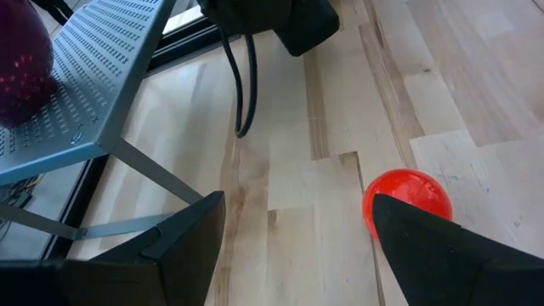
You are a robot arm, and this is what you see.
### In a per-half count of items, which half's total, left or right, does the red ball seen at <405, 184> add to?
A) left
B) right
B)

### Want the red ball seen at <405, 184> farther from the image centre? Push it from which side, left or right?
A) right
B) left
B)

